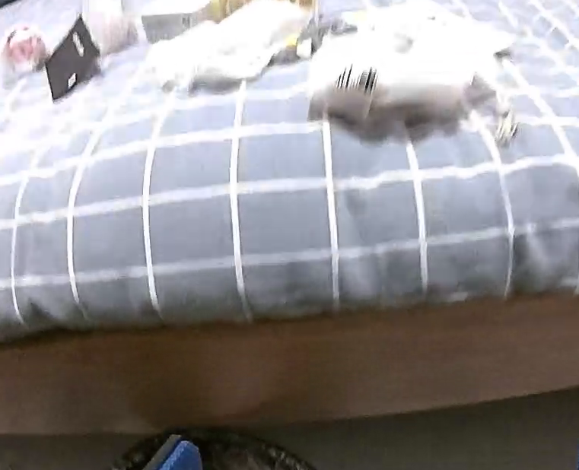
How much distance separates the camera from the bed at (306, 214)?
It's about 23.6 cm away.
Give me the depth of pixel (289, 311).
Around 25.1 cm.
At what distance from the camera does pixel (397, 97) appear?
Approximately 23.4 cm.
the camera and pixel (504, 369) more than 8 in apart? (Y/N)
Y
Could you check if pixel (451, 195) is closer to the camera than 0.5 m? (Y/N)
Y
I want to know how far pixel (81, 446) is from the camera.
I'd say 67.2 cm.
